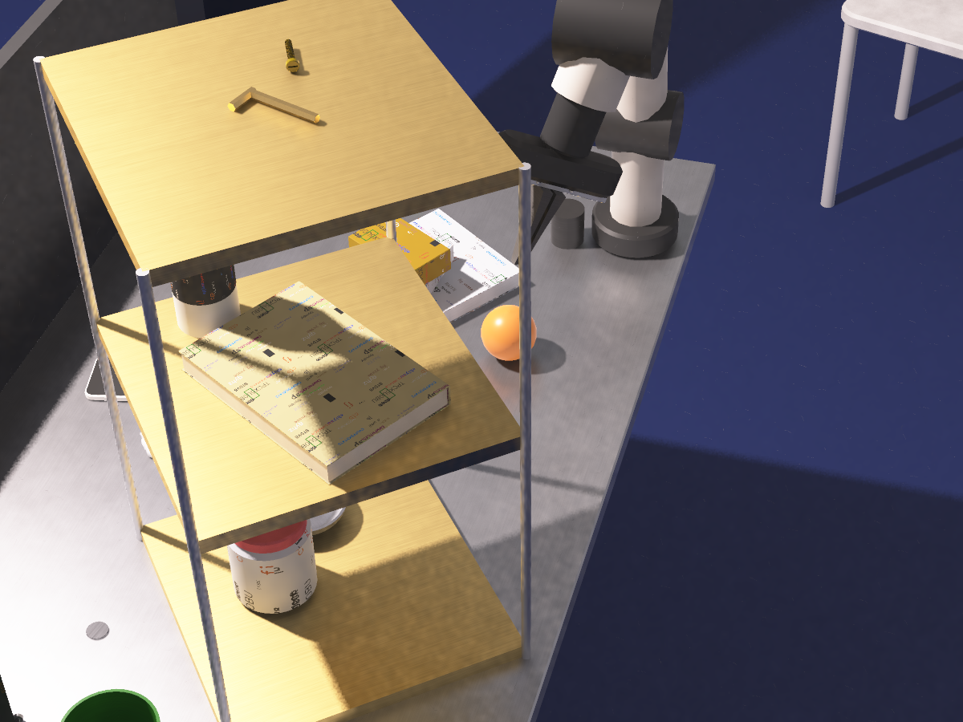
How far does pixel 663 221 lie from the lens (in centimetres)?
223.1

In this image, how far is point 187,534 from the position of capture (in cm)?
146.1

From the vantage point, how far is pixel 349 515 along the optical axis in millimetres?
1888

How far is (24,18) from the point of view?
14.209 ft

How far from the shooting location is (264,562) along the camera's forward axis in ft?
5.68

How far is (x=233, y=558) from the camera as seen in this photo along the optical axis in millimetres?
1750

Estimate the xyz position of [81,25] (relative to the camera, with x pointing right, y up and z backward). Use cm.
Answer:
(-49.8, 41.8, -222.3)

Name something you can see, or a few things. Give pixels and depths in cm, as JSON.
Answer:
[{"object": "cylinder", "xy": [568, 225], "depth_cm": 222.3}, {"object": "hex key", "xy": [273, 103], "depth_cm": 143.5}]

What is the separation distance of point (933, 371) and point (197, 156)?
2.21m

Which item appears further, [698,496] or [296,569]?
[698,496]

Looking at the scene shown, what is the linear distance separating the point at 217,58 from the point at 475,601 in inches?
24.34

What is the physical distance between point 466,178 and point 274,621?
612 millimetres

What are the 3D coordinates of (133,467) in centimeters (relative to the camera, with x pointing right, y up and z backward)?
(-38.4, -11.7, -197.2)

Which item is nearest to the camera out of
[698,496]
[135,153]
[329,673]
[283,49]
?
[135,153]

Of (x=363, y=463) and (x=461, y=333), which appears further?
(x=461, y=333)

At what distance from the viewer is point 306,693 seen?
1714 mm

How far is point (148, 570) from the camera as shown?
1.86 metres

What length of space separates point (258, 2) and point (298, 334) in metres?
1.56
